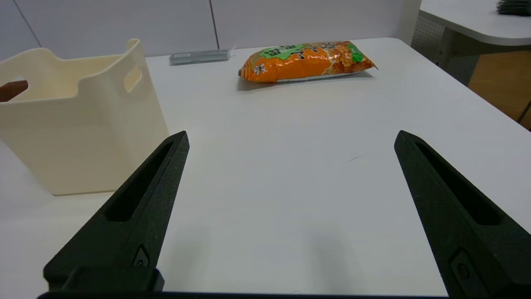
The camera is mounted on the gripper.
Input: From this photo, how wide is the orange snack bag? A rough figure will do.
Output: 61 mm
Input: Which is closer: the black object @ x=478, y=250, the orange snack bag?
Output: The black object
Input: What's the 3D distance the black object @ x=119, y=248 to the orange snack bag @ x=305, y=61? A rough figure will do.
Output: 403 mm
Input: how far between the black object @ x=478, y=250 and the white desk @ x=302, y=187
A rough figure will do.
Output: 195 mm
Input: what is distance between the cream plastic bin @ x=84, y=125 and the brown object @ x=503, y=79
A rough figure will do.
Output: 2405 mm
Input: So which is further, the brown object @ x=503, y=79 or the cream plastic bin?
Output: The brown object
